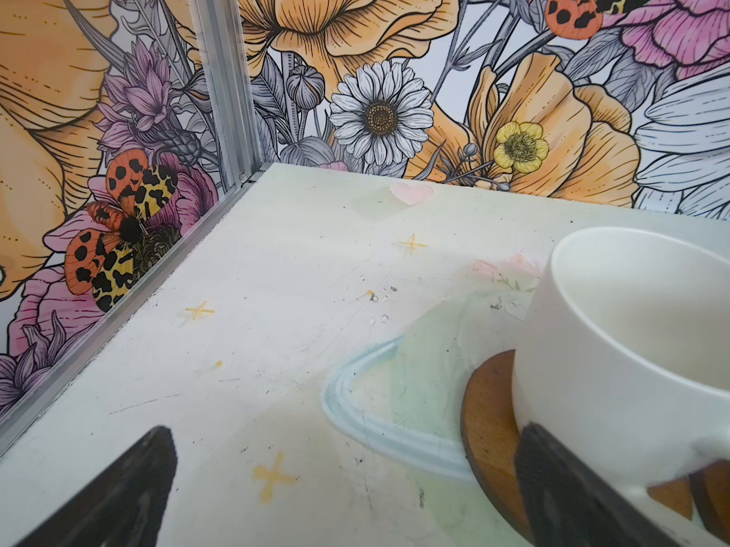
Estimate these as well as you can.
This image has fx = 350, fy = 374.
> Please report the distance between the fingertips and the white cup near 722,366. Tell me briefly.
I estimate 154mm.
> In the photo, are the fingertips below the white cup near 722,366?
Yes.
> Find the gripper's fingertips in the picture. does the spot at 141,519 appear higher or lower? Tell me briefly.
The spot at 141,519 is lower in the picture.
